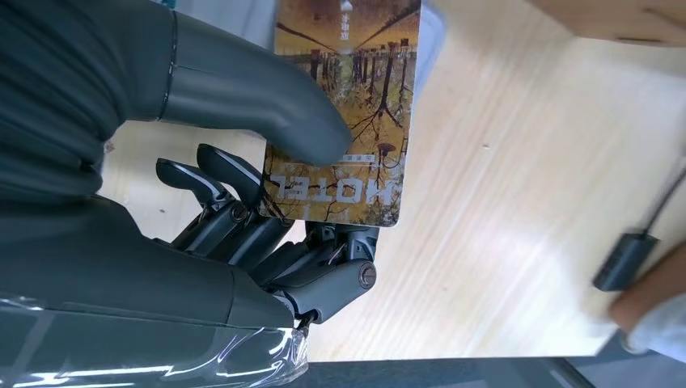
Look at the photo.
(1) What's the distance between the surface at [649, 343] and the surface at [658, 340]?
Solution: 10mm
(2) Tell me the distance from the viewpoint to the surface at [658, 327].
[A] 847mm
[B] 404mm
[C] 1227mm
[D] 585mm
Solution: [B] 404mm
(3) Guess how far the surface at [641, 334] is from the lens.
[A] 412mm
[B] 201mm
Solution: [A] 412mm
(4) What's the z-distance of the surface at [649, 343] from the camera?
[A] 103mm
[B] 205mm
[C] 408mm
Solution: [C] 408mm
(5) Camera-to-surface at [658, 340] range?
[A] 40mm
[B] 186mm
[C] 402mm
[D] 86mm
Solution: [C] 402mm
